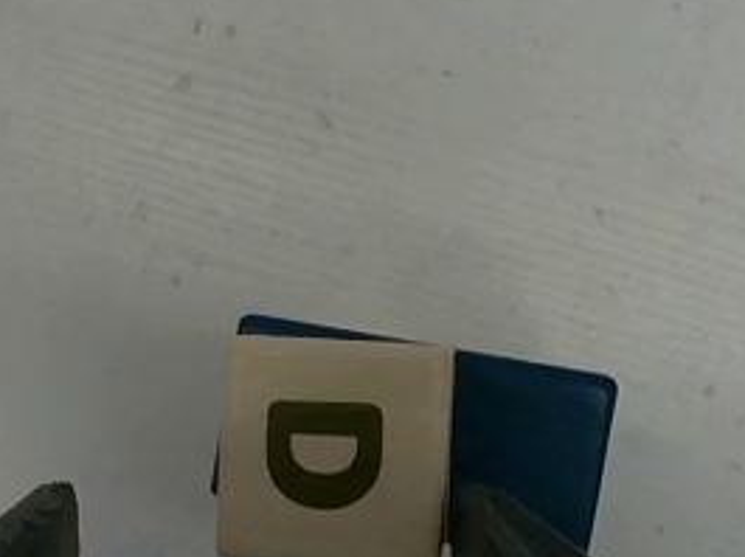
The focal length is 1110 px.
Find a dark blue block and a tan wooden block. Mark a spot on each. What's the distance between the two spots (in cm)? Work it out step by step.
Dark blue block: at (529, 423), depth: about 16.5 cm
Tan wooden block: at (335, 437), depth: about 14.1 cm
Gap across the image: about 3.0 cm
Depth gap = 16.5 - 14.1 = 2.4 cm
Total distance = sqrt(gap across the image^2 + depth gap^2) = sqrt(3.0^2 + 2.4^2) = 3.8 cm
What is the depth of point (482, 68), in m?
0.24
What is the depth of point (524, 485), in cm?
16.4
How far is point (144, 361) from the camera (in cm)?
25.7
